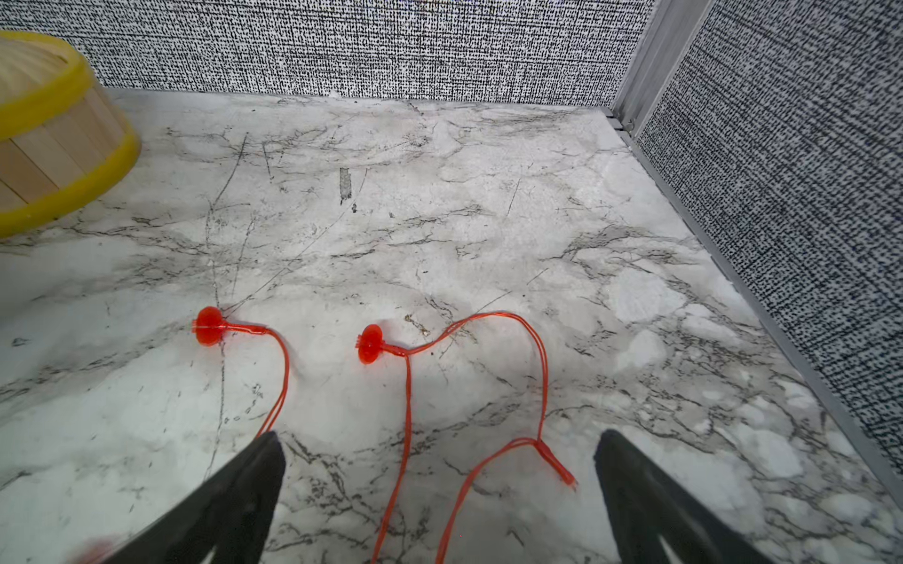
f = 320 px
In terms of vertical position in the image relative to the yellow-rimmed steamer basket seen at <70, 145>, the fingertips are further down.
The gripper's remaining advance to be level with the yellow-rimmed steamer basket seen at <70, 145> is 170 mm.
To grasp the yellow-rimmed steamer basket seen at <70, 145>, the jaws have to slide left.
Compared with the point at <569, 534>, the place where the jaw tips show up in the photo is higher.
